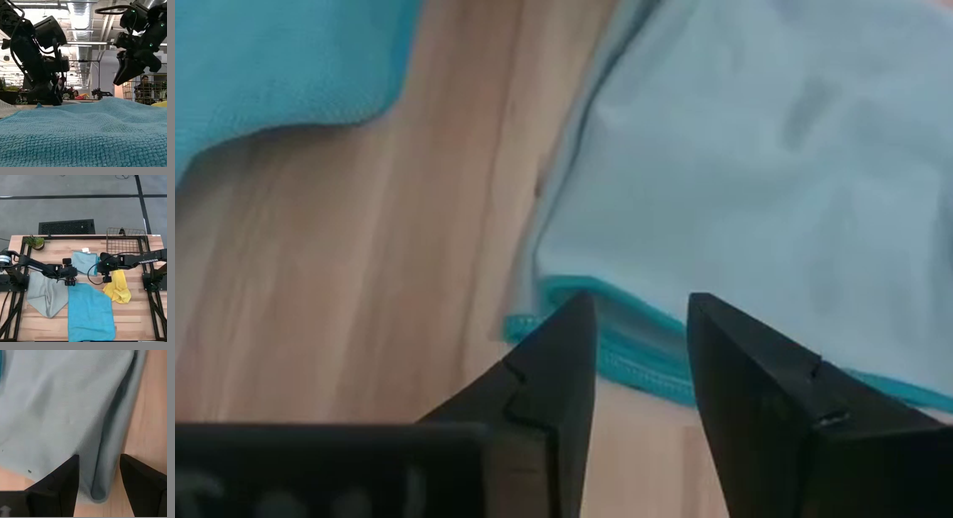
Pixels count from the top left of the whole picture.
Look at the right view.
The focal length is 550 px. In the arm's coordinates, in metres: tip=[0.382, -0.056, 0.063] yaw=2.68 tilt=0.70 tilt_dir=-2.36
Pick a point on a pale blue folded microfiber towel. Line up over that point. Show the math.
Pale blue folded microfiber towel: pixel (790, 148)
Going straight down, the gripper lands at: (562, 342)
Gap right in the image ~ 0.095 m
Gap up in the image ~ 0.079 m
Image right, in the arm's axes = (cos(yaw), sin(yaw)) = (cos(2.68), sin(2.68)) = (-0.895, 0.445)
Image up, in the arm's axes = (-sin(yaw), cos(yaw)) = (-0.445, -0.895)
Move = gap right * image right + gap up * image up = 0.095 * (-0.895, 0.445) + 0.079 * (-0.445, -0.895) = (-0.120, -0.028) m
Goal = tip + move = (0.382, -0.056) + (-0.120, -0.028) = (0.262, -0.084) m
Distance to move = sqrt((-0.120)**2 + (-0.028)**2) = 0.123 m
Already lined up (within 0.02 m)? 0.123 >= 0.02, so no
